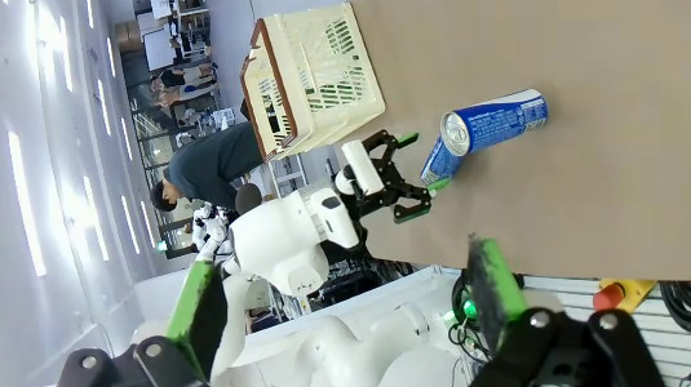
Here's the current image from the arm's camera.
Query: Which of the can seen at 487,123 and the basket seen at 309,83 is at the front, depth-wise?
Result: can
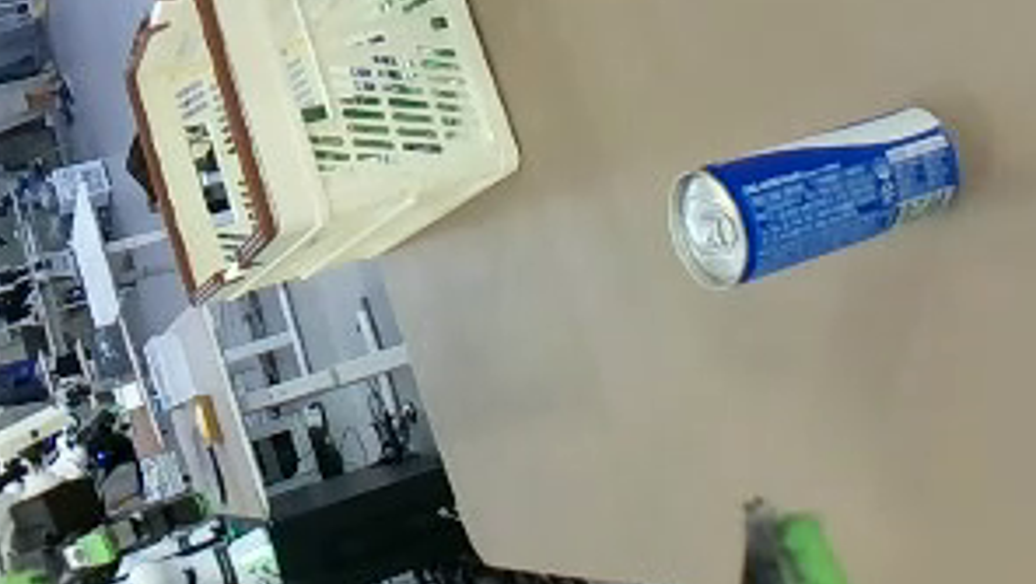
Query: Which of the basket seen at 313,92 and the can seen at 757,215 is at the front, depth-wise?
Result: can
